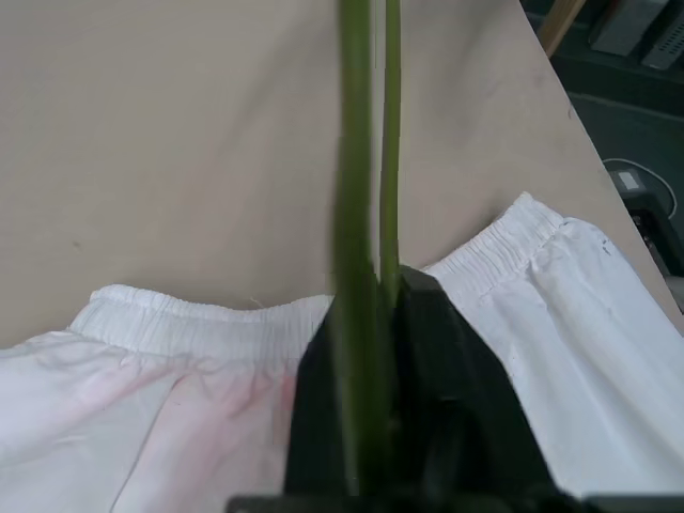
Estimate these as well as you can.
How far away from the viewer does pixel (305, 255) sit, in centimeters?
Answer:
22.7 cm
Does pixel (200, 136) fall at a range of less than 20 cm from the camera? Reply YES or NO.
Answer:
NO
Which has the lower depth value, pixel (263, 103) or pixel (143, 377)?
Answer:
Pixel (143, 377)
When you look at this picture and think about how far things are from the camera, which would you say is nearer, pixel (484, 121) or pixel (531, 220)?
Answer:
Pixel (531, 220)
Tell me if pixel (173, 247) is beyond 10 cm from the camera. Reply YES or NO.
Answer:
YES
